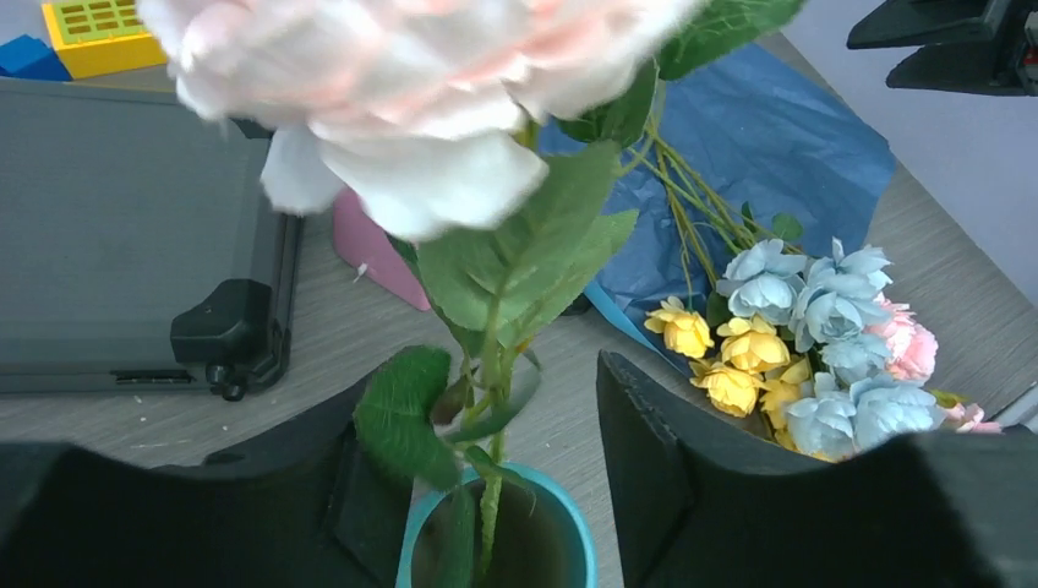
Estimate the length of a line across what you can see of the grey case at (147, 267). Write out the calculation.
Actual span ≈ 21.2 cm
Opposite edges: (144, 390), (152, 91)
Span in the image = sqrt((152 - 144)^2 + (390 - 91)^2) = 299 px
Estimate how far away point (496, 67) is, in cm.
6.2
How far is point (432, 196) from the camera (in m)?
0.07
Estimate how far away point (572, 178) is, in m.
0.09
